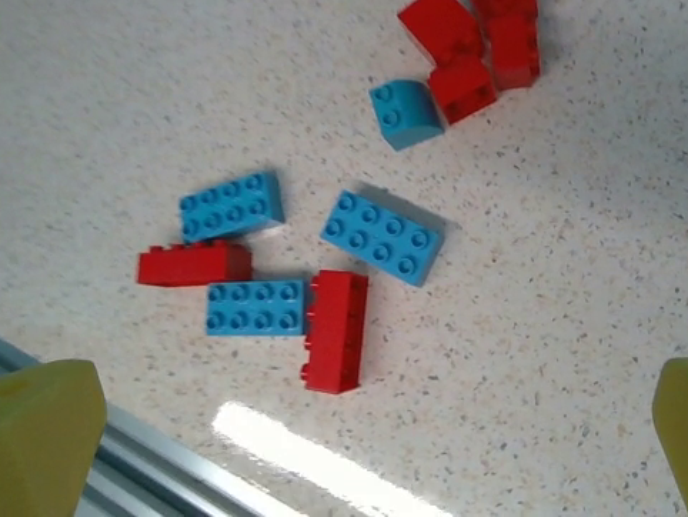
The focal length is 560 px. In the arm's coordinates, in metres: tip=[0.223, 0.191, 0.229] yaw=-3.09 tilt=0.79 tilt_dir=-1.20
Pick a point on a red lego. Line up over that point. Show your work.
Red lego: pixel (336, 313)
Going straight down, the gripper lands at: (501, 354)
Gap right in the image: about -0.083 m
Gap up in the image: about 0.021 m
Image right, in the arm's axes = (cos(yaw), sin(yaw)) = (cos(-3.09), sin(-3.09)) = (-0.999, -0.052)
Image up, in the arm's axes = (-sin(yaw), cos(yaw)) = (0.052, -0.999)
Move = gap right * image right + gap up * image up = -0.083 * (-0.999, -0.052) + 0.021 * (0.052, -0.999) = (0.084, -0.017) m
Target = tip + move = (0.223, 0.191) + (0.084, -0.017) = (0.307, 0.174) m
Length of the move = sqrt(0.084^2 + (-0.017)^2) = 0.086 m
Lined up to begin with (within 0.02 m)? 0.086 >= 0.02, so no
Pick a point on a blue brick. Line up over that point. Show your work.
Blue brick: pixel (381, 237)
Going straight down, the gripper lands at: (501, 354)
Gap right in the image: about -0.060 m
Gap up in the image: about 0.062 m
Image right, in the arm's axes = (cos(yaw), sin(yaw)) = (cos(-3.09), sin(-3.09)) = (-0.999, -0.052)
Image up, in the arm's axes = (-sin(yaw), cos(yaw)) = (0.052, -0.999)
Move = gap right * image right + gap up * image up = -0.060 * (-0.999, -0.052) + 0.062 * (0.052, -0.999) = (0.063, -0.059) m
Target = tip + move = (0.223, 0.191) + (0.063, -0.059) = (0.286, 0.132) m
Length of the move = sqrt(0.063^2 + (-0.059)^2) = 0.086 m
Lined up to begin with (within 0.02 m)? 0.086 >= 0.02, so no
